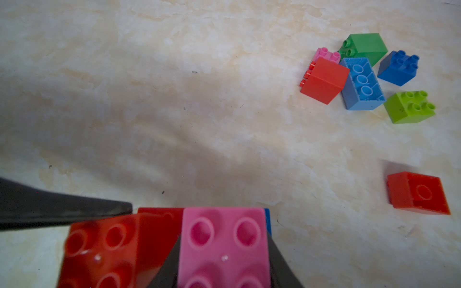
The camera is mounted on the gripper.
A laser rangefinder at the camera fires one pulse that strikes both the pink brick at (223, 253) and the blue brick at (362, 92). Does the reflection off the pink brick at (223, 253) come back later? No
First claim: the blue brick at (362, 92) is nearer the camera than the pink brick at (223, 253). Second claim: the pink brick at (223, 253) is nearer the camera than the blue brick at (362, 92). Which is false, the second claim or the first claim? The first claim
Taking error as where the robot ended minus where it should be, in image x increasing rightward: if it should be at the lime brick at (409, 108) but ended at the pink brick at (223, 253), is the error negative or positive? Negative
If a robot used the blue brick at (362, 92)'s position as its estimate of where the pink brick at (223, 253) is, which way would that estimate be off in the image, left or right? Right
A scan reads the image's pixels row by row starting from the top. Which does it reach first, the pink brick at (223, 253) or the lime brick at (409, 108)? The lime brick
